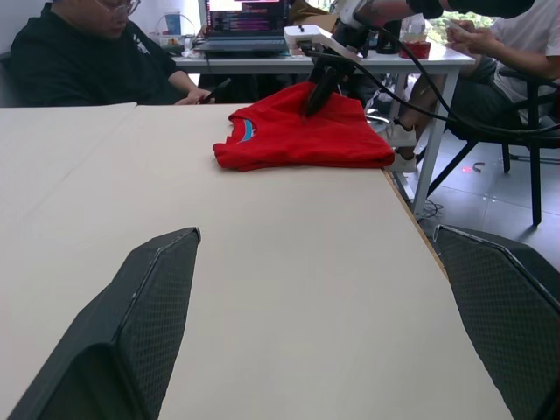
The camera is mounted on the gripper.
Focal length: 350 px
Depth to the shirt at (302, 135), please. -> 0.466 m.
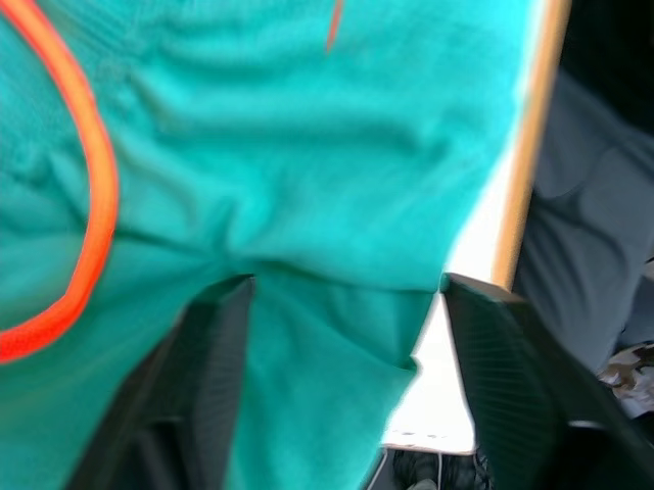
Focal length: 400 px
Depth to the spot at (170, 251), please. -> 0.100 m.
